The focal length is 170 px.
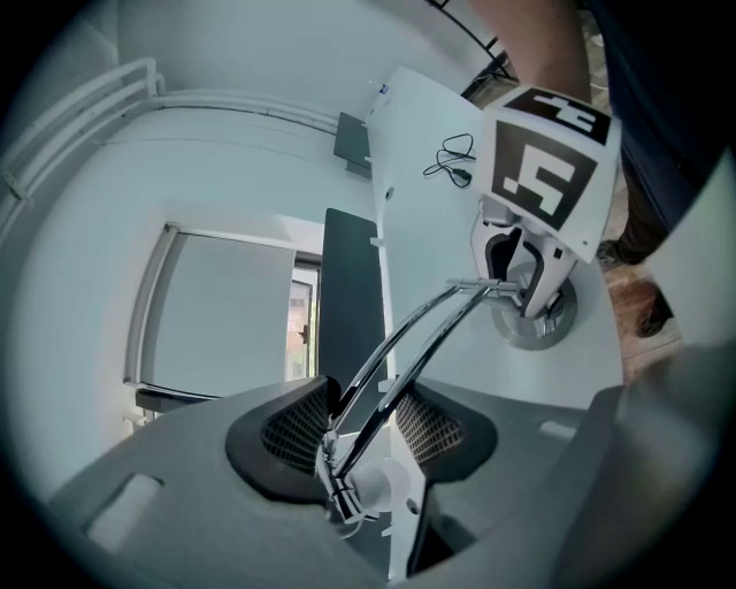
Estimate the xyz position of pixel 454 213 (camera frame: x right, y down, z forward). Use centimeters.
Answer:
(23.9, -21.4, 41.3)

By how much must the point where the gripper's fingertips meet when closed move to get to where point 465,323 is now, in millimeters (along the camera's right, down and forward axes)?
(218, 18, 251)

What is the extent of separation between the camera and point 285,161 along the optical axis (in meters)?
0.768

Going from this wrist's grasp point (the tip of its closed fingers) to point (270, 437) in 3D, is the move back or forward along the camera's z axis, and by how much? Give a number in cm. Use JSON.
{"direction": "back", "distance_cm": 5.7}

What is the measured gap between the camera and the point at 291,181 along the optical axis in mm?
733

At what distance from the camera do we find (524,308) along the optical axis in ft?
0.475

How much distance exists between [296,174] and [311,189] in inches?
5.30

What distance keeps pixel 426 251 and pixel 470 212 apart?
6.73 inches

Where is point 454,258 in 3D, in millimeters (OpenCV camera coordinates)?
(225, -88, 407)

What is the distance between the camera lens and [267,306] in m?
0.687

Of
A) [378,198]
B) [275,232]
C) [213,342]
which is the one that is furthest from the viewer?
[378,198]

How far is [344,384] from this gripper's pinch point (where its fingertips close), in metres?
0.440

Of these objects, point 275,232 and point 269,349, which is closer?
point 269,349

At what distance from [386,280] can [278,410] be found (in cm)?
62.8

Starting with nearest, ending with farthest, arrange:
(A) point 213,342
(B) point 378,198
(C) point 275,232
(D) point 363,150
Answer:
(A) point 213,342 < (C) point 275,232 < (B) point 378,198 < (D) point 363,150

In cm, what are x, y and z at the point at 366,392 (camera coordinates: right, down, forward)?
(0.2, 31.7, 50.4)

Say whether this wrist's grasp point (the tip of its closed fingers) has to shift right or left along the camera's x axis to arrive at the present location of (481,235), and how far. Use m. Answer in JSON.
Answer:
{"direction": "right", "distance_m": 0.113}

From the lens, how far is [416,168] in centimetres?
57.2

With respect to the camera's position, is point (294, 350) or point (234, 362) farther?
point (294, 350)

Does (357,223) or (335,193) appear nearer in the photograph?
(357,223)

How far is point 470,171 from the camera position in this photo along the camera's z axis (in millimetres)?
368

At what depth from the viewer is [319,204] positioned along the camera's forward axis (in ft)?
2.473

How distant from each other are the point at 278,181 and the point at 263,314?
63.2 cm

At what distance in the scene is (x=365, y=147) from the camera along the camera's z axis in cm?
94.7

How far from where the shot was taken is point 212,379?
0.488 meters

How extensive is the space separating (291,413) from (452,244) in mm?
473

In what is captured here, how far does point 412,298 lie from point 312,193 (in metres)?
0.684
